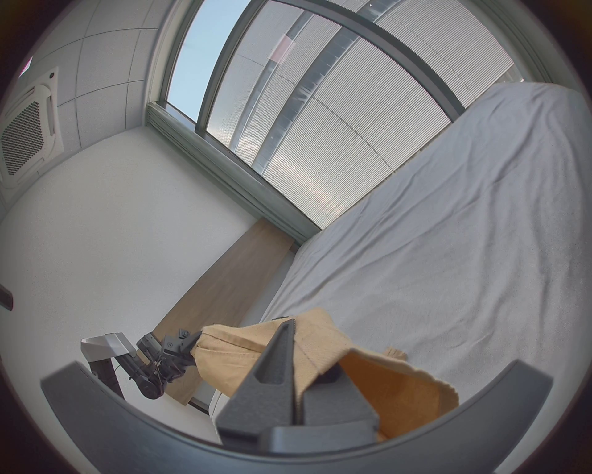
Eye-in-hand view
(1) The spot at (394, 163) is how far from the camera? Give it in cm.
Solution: From the viewpoint of this photo, the spot at (394, 163) is 94.6 cm away.
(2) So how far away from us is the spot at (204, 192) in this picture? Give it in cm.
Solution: Measured from the camera, the spot at (204, 192) is 138.5 cm away.
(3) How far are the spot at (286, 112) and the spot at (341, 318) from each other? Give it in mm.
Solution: Measured point to point, the spot at (286, 112) and the spot at (341, 318) are 1343 mm apart.
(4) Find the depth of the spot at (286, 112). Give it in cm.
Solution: The spot at (286, 112) appears at a camera distance of 102.7 cm.
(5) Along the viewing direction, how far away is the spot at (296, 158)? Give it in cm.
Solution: The distance from the camera to the spot at (296, 158) is 121.7 cm.
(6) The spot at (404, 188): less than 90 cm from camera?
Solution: yes
